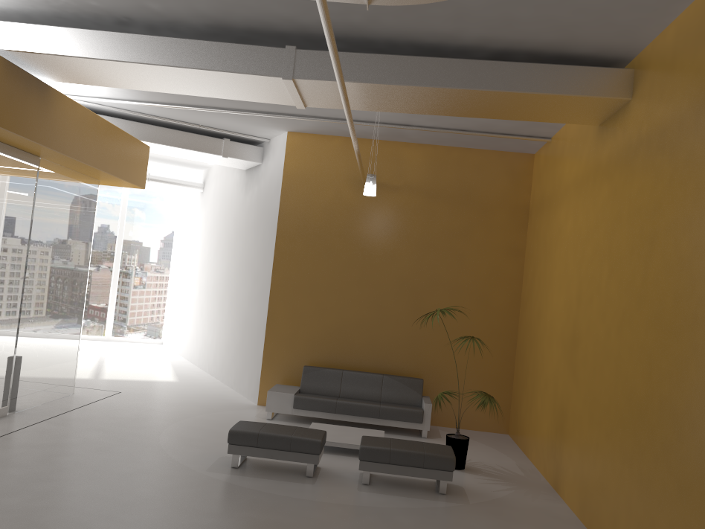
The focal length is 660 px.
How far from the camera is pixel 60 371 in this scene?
954cm

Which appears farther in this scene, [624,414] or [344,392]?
[344,392]

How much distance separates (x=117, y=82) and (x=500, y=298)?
21.2ft

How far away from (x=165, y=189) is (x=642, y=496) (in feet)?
50.0

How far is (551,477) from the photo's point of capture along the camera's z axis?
25.3 feet

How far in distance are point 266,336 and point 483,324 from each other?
3.51 metres

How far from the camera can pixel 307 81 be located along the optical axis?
6486 mm

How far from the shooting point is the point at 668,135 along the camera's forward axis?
5286 mm

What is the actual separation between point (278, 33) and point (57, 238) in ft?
15.0

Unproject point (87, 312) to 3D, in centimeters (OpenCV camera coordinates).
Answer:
(-685, 123, 1706)

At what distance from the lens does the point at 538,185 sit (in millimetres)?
10060

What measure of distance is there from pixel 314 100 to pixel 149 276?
11951mm

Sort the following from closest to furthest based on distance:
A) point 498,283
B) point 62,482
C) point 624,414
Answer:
point 624,414, point 62,482, point 498,283

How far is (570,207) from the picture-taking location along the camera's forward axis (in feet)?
26.5

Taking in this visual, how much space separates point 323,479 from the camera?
698cm

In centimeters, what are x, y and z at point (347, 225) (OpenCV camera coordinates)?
(-8, -64, 1074)

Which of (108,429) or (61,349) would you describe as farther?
(61,349)

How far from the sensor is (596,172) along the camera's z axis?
7156 mm

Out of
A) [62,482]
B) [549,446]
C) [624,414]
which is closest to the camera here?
[624,414]

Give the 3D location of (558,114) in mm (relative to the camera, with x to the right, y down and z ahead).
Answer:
(2167, -1575, 6939)

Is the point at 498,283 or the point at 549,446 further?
the point at 498,283

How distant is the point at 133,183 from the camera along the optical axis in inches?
402

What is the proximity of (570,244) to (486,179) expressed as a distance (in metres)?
2.98
